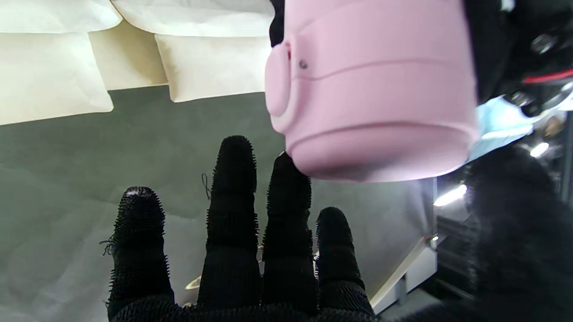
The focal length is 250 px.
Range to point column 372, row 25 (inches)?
Close to 2.9 inches.

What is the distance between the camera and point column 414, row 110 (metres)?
Its depth is about 0.071 metres.

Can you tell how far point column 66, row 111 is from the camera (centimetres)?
I'd say 44.3 centimetres.

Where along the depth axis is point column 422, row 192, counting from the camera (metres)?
1.299 metres or so.

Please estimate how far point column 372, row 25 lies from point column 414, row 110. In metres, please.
It's about 0.028 metres.

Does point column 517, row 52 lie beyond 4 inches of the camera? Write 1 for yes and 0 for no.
1

